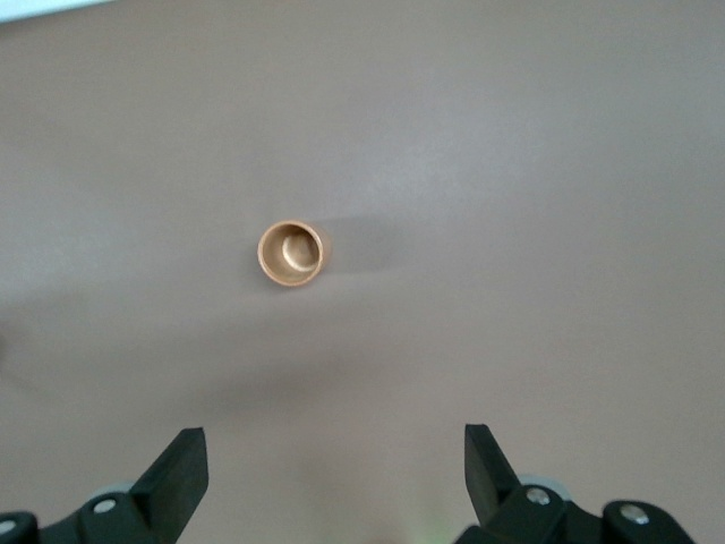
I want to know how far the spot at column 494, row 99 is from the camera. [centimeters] 63.7 cm.
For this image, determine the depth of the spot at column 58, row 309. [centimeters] 68.0 cm.
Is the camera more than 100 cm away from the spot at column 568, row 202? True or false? False.
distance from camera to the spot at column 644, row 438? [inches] 27.2 in.
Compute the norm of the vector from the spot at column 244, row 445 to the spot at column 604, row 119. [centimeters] 74.6 cm.
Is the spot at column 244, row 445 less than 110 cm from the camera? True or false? True.
